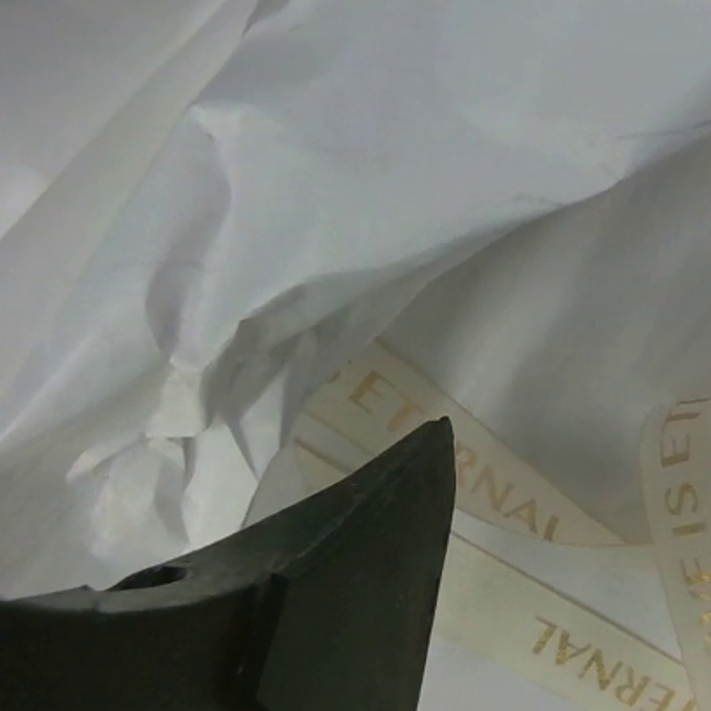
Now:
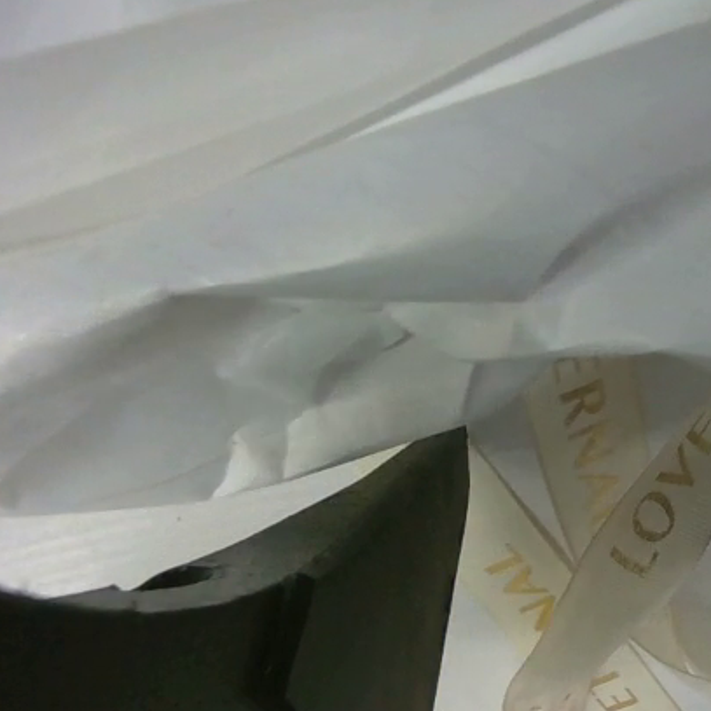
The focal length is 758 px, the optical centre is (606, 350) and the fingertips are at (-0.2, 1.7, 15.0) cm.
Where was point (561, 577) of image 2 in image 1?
[566, 608]
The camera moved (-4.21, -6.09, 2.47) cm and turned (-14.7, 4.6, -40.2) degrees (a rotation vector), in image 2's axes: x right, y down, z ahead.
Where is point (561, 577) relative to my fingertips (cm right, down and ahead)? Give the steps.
Same point in image 1: (566, 608)
Lens distortion: small
With the camera's turn undone = (566, 608) rotated by (14.7, -4.6, 40.2) degrees = (423, 318)
Parallax in y = 318 - 577 = -259 px
Pixels from centre = 318 - 350 = -32 px
Depth = (focal length × move down - pixels from centre × move ahead) / parallax = (758 × (-6.09) - (-32) × 2.47) / (-259) = (-4616.22 - (-79.04)) / (-259) = -4537.18 / (-259) = 17.5 cm
Right of the camera = (x - centre x) × depth / focal length = (561 - 606) × 17.5 / 758 = -1.0 cm
Down from the camera = (y - centre y) × depth / focal length = (577 - 350) × 17.5 / 758 = 5.2 cm
From the fingertips = (right, down, depth) - fingertips = (-1.0, 5.2, 17.5) - (-0.2, 1.7, 15.0) = (-0.8, 3.5, 2.5) cm
Between the fingers? no
